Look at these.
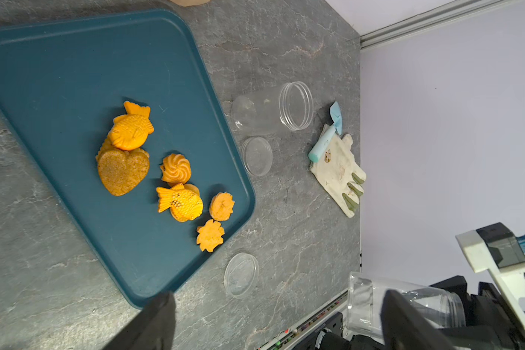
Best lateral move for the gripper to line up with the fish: left.
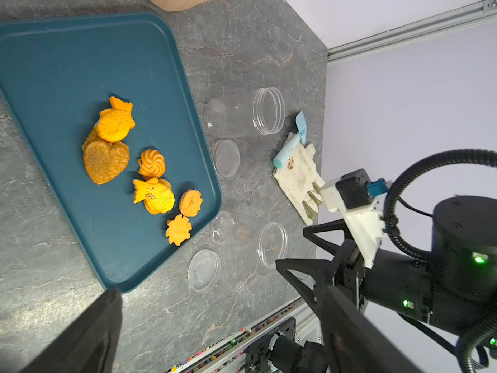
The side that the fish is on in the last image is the left.
